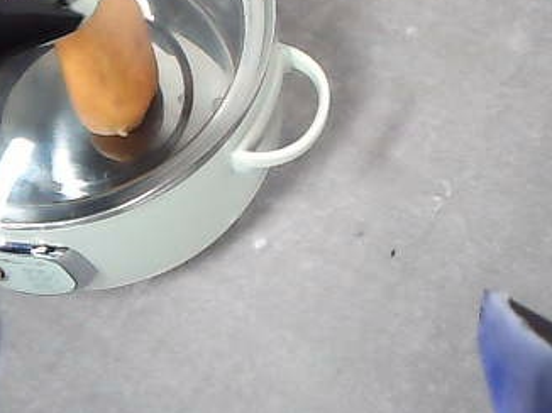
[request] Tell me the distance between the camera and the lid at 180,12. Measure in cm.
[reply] 47.2 cm.
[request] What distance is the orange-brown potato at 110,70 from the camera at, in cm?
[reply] 42.1 cm.
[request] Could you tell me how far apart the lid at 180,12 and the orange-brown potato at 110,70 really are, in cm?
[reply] 7.6 cm.
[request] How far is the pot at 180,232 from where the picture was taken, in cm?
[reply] 42.1 cm.
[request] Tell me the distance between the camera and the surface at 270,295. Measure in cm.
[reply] 49.0 cm.
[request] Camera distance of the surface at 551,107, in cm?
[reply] 53.4 cm.
